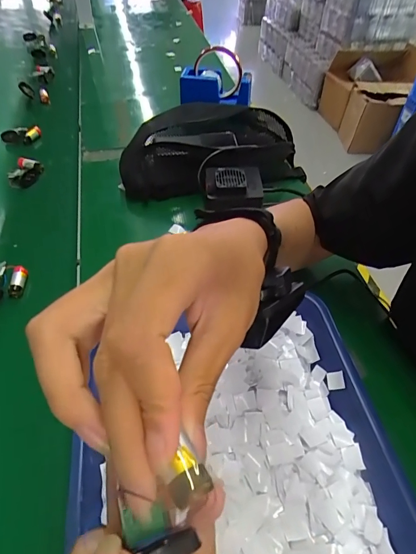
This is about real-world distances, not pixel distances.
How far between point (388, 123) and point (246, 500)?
236.7 centimetres

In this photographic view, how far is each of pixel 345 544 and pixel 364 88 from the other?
7.929ft

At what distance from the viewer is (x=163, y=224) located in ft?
2.006

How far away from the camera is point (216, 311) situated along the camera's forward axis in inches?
6.66

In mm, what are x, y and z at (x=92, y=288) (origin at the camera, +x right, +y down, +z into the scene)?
(-51, 5, 161)

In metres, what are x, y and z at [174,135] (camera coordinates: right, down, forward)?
(-0.051, -0.218, 0.564)

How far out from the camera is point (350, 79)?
2.432m

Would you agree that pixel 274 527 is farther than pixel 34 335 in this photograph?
Yes

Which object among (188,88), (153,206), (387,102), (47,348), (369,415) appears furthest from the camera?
(387,102)

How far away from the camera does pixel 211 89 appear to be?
2.399 feet

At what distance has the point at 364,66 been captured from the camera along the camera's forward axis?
2.377 metres

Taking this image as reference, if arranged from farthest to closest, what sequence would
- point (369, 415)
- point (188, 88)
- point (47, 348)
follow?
point (188, 88) → point (369, 415) → point (47, 348)

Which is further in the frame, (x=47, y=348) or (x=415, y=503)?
(x=415, y=503)

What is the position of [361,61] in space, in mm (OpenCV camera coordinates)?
(1007, -1422, 2410)

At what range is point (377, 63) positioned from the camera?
2405mm

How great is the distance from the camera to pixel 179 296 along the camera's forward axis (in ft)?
0.437

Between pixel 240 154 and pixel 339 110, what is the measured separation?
7.322 ft

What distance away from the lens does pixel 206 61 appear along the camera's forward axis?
2.293ft

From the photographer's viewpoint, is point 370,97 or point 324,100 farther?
point 324,100

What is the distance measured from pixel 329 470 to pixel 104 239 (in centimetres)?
45.8

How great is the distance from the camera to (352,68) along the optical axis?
95.50 inches

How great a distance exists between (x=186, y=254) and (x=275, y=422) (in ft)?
0.756

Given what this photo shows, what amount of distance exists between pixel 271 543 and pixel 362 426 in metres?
0.116
